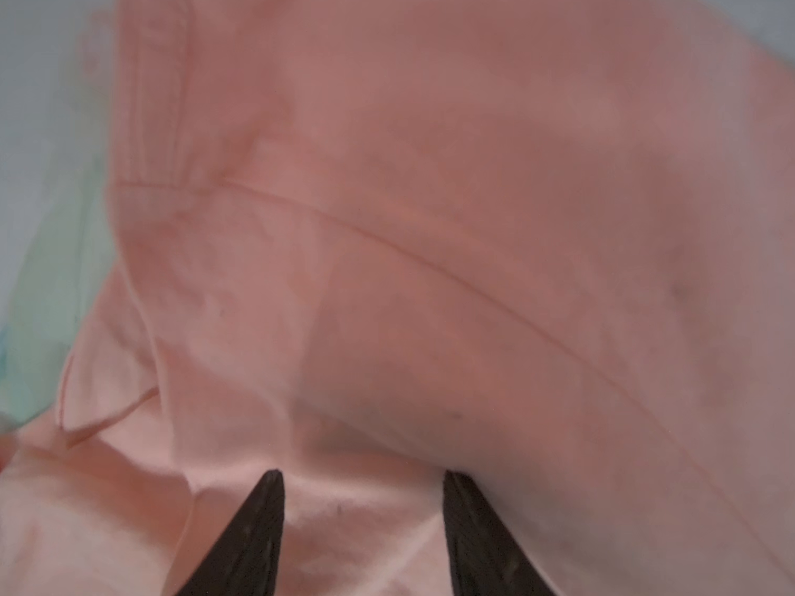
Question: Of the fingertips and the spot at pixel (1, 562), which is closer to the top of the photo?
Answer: the fingertips

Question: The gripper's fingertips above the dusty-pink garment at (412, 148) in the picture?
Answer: no

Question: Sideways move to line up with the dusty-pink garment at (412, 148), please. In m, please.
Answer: right 0.013

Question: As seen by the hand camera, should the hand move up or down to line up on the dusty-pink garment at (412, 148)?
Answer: up

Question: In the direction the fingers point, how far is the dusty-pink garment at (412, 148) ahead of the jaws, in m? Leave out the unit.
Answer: 0.035

